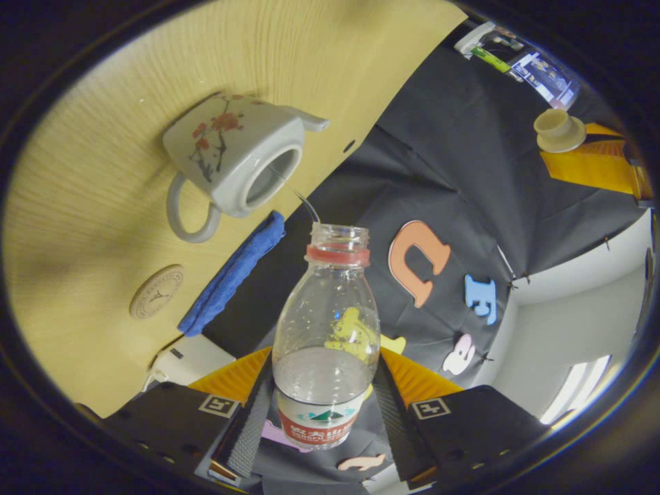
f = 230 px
How far does the camera sit from the open teapot located at (x=230, y=162) in m?
Answer: 0.100 m.
Please report the distance between the lens and the bottle located at (x=327, y=337). In m, please.
Answer: 0.102 m.
The point at (x=454, y=275) nearer to the lens than the point at (x=311, y=399)? Answer yes or no.
Answer: No.
